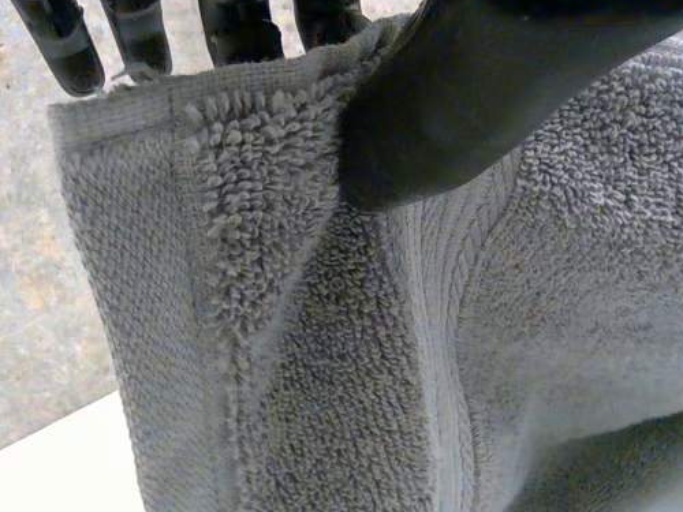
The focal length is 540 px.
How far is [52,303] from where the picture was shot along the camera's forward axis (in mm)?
604

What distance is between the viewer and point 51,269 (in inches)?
23.56

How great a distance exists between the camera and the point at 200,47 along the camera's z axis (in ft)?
2.145

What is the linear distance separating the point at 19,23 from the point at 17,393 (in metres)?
0.417

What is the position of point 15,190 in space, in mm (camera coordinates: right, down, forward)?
(-364, -73, 571)

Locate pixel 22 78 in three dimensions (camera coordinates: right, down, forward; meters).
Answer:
(-0.353, -0.197, 0.561)

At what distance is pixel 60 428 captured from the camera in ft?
1.979

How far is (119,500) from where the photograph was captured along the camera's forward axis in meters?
0.440

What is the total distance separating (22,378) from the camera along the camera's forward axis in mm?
598

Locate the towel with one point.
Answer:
(320, 352)

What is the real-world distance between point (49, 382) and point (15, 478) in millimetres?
116

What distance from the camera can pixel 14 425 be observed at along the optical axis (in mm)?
598

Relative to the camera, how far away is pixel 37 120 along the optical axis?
0.573 meters
